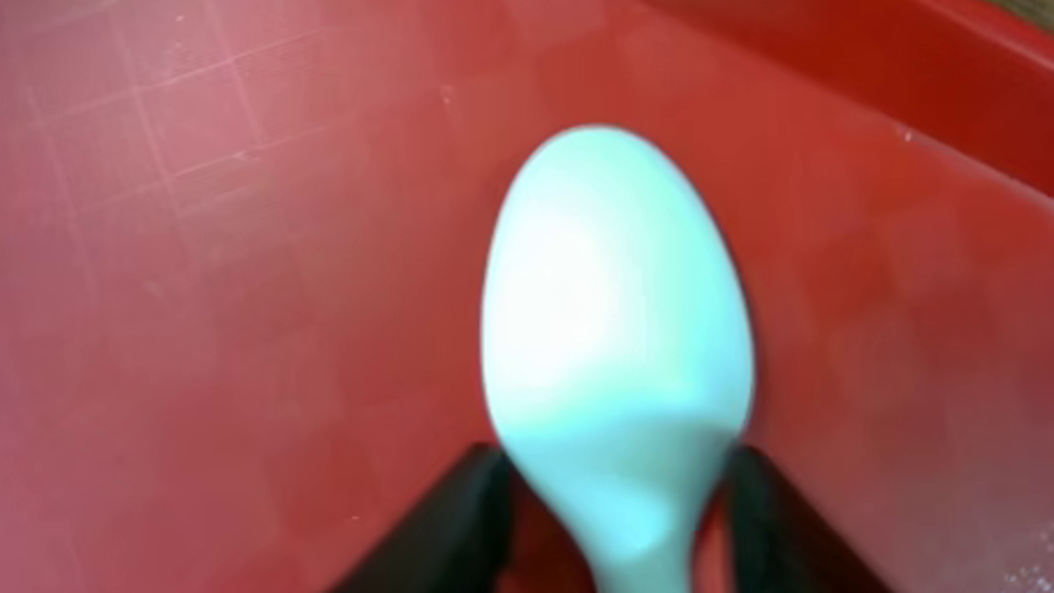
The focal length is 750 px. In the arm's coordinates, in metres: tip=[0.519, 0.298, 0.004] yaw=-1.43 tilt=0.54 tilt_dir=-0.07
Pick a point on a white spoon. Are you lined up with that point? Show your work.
White spoon: pixel (617, 353)
Going straight down, the gripper lands at: (611, 479)
Offset right in the image ~ 0.000 m
Offset up in the image ~ 0.016 m
Image right, in the arm's axes = (cos(yaw), sin(yaw)) = (cos(-1.43), sin(-1.43)) = (0.140, -0.990)
Image up, in the arm's axes = (-sin(yaw), cos(yaw)) = (0.990, 0.140)
Move = offset right * image right + offset up * image up = 0.000 * (0.140, -0.990) + 0.016 * (0.990, 0.140) = (0.016, 0.002) m
New position = tip + move = (0.519, 0.298) + (0.016, 0.002) = (0.535, 0.300) m
Length of the move = sqrt(0.016**2 + 0.002**2) = 0.016 m
Lined up (within 0.02 m)? 0.016 < 0.02, so yes
